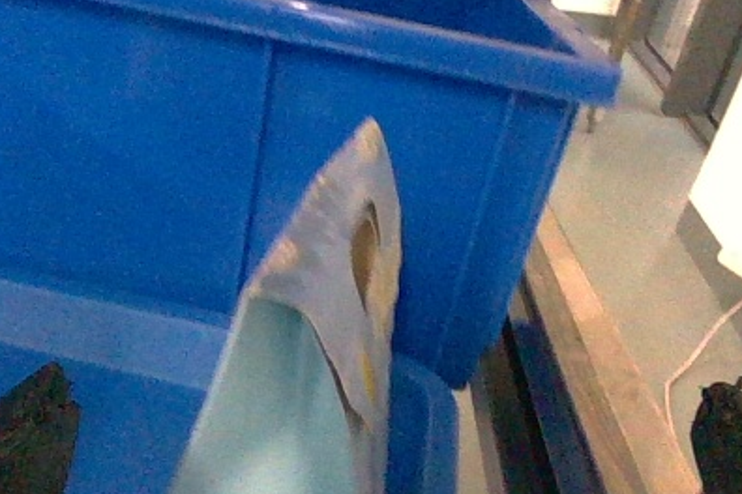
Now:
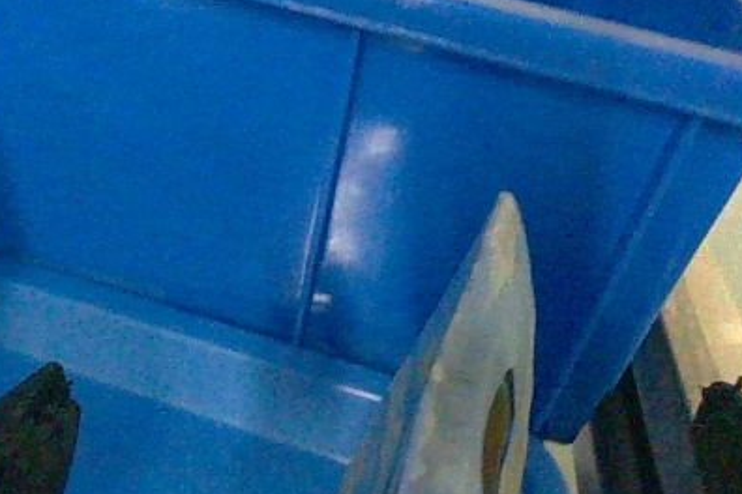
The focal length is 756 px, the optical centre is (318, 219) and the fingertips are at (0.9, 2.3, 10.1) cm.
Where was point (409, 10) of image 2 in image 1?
[306, 23]
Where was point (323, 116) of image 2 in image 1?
[247, 115]
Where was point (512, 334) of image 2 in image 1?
[374, 186]
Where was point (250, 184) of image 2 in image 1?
[192, 176]
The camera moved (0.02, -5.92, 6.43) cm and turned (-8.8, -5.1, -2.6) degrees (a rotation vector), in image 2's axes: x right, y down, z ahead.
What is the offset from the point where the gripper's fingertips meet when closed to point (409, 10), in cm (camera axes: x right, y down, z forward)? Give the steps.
Same point in image 1: (306, 23)
Lens distortion: small
With the camera's turn undone = (306, 23) rotated by (8.8, 5.1, 2.6) degrees = (387, -107)
Shift in y = -107 − 10 = -117 px
Pixels from centre = -107 − 219 = -326 px
Depth = (focal length × move down − pixels from centre × move ahead) / shift = (756 × (-5.92) − (-326) × 6.43) / (-117) = (-4475.52 − (-2096.18)) / (-117) = -2379.34 / (-117) = 20.3 cm
Right of the camera = (x − centre x) × depth / focal length = (409 − 318) × 20.3 / 756 = 2.4 cm
Down from the camera = (y − centre y) × depth / focal length = (10 − 219) × 20.3 / 756 = -5.6 cm
Offset = (right, down, depth) − fingertips = (2.4, -5.6, 20.3) − (0.9, 2.3, 10.1) = (1.5, -7.9, 10.2) cm
Is that point where the fingertips would close? no
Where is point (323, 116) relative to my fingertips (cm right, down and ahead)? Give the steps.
Same point in image 1: (247, 115)
Lens distortion: small
With the camera's turn undone = (247, 115) rotated by (8.8, 5.1, 2.6) degrees = (321, -8)
Shift in y = -8 − 116 = -124 px
Pixels from centre = -8 − 219 = -227 px
Depth = (focal length × move down − pixels from centre × move ahead) / shift = (756 × (-5.92) − (-227) × 6.43) / (-124) = (-4475.52 − (-1459.61)) / (-124) = -3015.91 / (-124) = 24.3 cm
Right of the camera = (x − centre x) × depth / focal length = (323 − 318) × 24.3 / 756 = 0.2 cm
Down from the camera = (y − centre y) × depth / focal length = (116 − 219) × 24.3 / 756 = -3.3 cm
Offset = (right, down, depth) − fingertips = (0.2, -3.3, 24.3) − (0.9, 2.3, 10.1) = (-0.7, -5.6, 14.2) cm
Is that point where the fingertips would close? no
